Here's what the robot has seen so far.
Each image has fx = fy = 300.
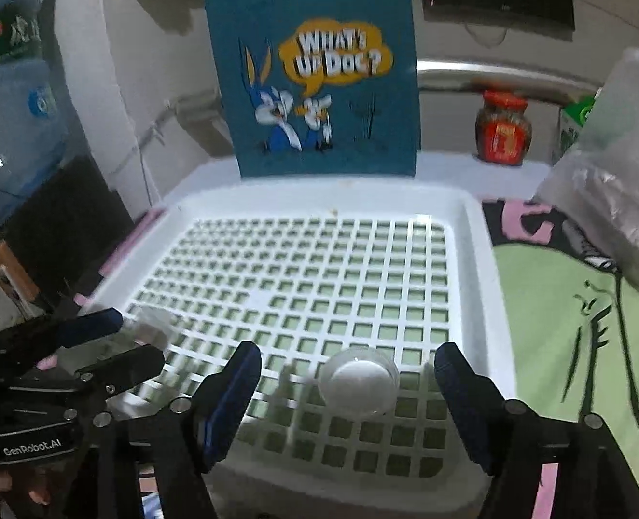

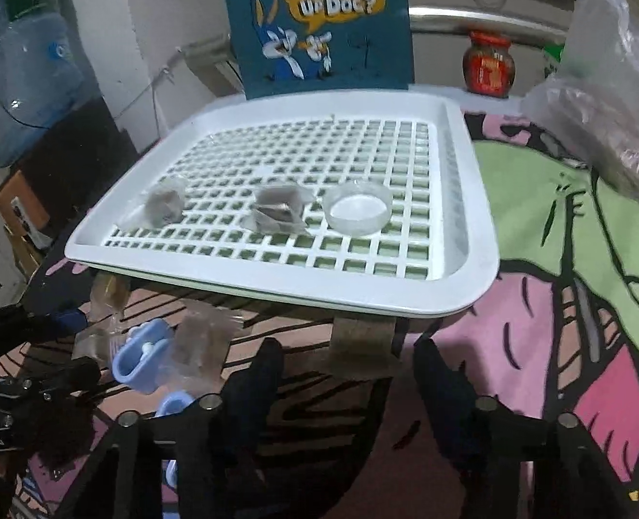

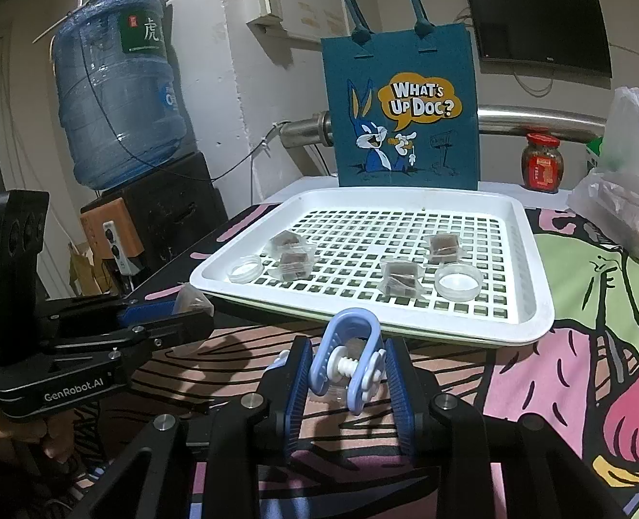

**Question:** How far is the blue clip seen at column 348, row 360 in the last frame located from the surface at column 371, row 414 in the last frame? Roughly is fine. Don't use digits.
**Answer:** three inches

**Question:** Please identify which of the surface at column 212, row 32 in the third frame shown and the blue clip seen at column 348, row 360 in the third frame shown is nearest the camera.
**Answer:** the blue clip seen at column 348, row 360 in the third frame shown

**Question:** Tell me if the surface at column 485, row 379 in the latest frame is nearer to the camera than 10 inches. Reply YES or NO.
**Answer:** YES

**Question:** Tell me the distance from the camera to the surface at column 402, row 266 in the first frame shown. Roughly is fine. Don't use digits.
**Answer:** eight inches

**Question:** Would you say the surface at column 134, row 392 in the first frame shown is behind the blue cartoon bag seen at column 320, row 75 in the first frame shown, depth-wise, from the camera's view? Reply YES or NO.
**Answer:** NO

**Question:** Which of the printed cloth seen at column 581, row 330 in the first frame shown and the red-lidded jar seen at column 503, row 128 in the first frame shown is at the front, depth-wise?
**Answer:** the printed cloth

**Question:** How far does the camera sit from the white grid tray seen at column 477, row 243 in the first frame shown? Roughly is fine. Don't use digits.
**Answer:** seven inches

